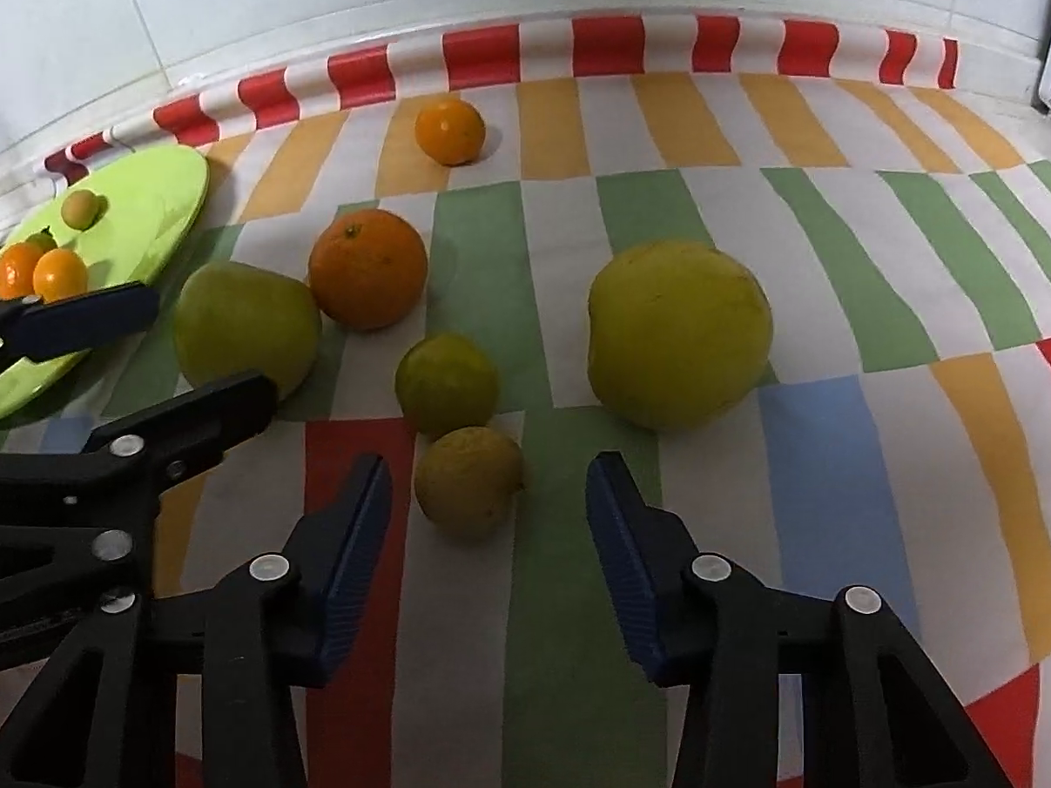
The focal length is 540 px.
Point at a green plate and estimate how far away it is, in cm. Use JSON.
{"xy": [168, 209], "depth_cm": 25.3}
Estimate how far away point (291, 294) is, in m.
0.15
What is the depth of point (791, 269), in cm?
17.5
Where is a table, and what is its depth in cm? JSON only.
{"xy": [830, 507], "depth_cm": 11.7}
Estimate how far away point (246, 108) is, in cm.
30.7
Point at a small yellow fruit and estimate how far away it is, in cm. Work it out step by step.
Location: (468, 481)
Endpoints: (414, 484), (523, 484)
Size in the image = 523 - 414 = 109 px
Physical size ≈ 2.6 cm
Depth = focal length * physical size / size in the image = 540 * 2.6 / 109 = 12.9 cm
